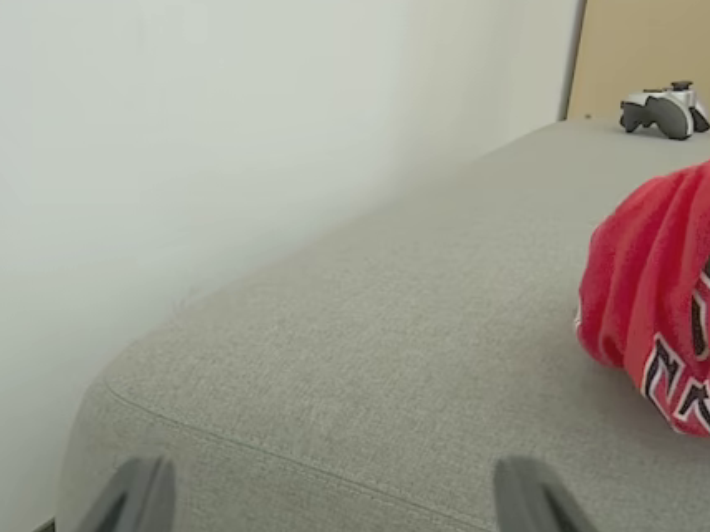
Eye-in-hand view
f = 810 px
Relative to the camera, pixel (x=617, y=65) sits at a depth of 220.8 centimetres.
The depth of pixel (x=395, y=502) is 40.5 centimetres.
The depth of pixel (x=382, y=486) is 41.2 centimetres.
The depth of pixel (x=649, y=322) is 39.6 centimetres.
